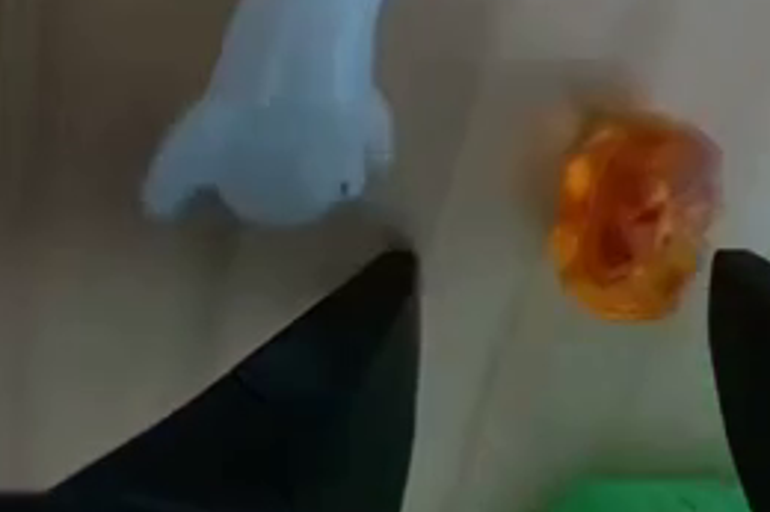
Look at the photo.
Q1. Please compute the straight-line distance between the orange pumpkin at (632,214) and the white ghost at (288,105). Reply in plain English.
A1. Straight-line distance, the orange pumpkin at (632,214) to the white ghost at (288,105): 1.7 inches.

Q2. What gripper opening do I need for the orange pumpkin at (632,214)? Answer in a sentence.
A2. From the image, the width of the orange pumpkin at (632,214) is estimated at 0.8 inches.

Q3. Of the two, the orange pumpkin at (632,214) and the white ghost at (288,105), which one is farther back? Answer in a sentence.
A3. Measured from the camera, the farther of the orange pumpkin at (632,214) and the white ghost at (288,105) is the orange pumpkin.

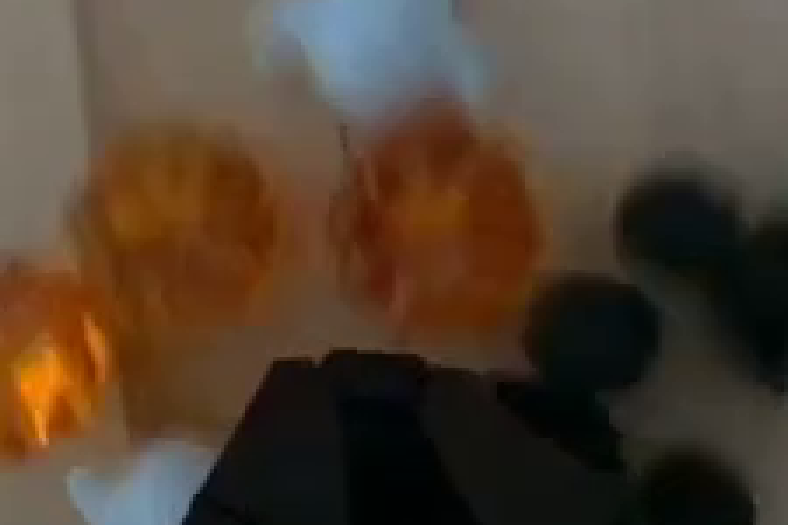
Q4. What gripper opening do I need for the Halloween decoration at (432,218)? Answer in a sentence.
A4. From the image, the width of the Halloween decoration at (432,218) is estimated at 0.9 inches.

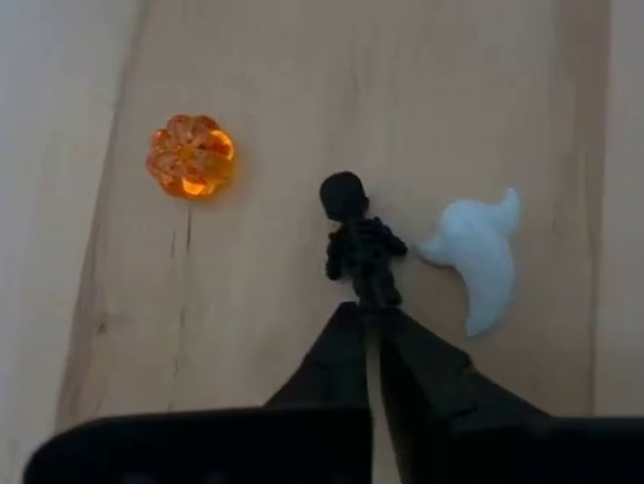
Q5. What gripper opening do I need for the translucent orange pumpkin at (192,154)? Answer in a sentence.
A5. From the image, the width of the translucent orange pumpkin at (192,154) is estimated at 0.9 inches.

